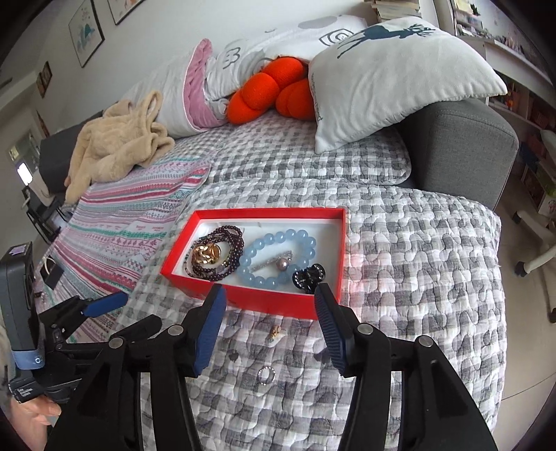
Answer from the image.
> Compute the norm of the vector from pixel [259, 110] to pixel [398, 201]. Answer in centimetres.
approx 57.2 cm
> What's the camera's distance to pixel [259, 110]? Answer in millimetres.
Pixel [259, 110] sits about 633 mm away.
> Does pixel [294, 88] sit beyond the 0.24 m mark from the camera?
Yes.
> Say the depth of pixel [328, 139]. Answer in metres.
0.375 m from the camera.
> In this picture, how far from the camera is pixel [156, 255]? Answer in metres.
The depth is 0.315 m.
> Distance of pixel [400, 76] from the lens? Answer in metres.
I'd say 0.215 m.
